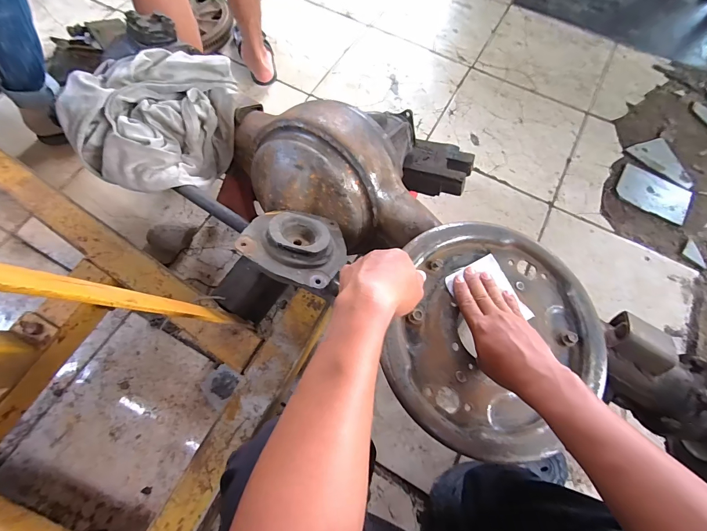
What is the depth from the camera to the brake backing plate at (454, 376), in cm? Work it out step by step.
Edges: (490, 223), (490, 461)
Physical size across the view: about 31.0 cm
Apparent size = 461 - 223 = 238 px
Focal length: about 330 px
Distance = focal length * physical size / apparent size = 330 * 31.0 / 238 = 43.0 cm
